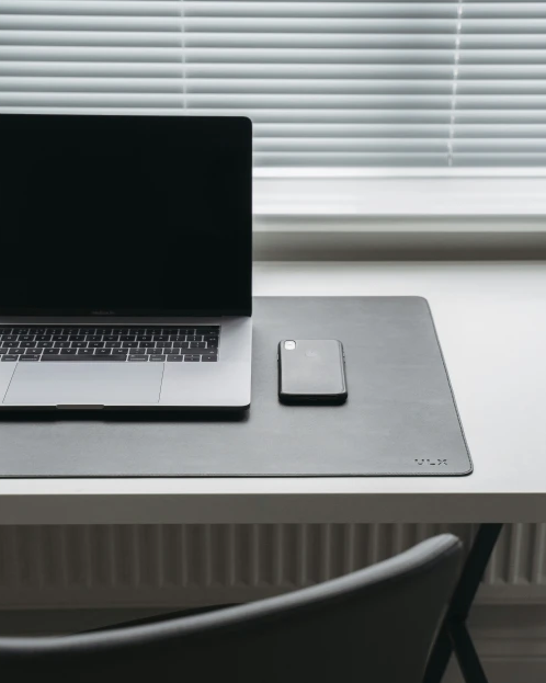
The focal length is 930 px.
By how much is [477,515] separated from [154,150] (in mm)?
603

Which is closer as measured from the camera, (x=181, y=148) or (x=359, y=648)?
(x=359, y=648)

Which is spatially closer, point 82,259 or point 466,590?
point 82,259

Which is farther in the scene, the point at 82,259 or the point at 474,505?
the point at 82,259

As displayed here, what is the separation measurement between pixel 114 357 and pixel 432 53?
0.78 m

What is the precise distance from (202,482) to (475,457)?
297 mm

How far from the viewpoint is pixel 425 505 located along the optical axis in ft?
3.14

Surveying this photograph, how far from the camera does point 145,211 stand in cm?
121

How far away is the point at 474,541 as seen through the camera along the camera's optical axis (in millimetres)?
1546

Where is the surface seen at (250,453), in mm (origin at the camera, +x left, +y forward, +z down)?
(24, 1011, 121)

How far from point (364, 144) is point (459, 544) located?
105 cm

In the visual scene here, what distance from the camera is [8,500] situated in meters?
0.95

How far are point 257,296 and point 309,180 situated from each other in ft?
1.10

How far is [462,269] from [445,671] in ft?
2.46

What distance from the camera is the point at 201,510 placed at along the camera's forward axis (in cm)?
95

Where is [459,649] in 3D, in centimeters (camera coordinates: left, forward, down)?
(-31, 154, 51)

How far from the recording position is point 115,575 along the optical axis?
1.58 metres

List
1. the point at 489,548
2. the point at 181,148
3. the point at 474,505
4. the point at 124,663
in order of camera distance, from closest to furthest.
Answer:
1. the point at 124,663
2. the point at 474,505
3. the point at 181,148
4. the point at 489,548

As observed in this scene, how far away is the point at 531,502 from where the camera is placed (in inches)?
37.5

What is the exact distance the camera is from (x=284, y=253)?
1580 mm

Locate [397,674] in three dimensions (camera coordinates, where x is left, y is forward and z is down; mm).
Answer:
(-97, 726, 260)

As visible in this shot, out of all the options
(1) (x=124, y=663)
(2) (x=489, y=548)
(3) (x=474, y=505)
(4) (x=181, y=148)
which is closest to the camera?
(1) (x=124, y=663)

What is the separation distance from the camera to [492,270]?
149 centimetres
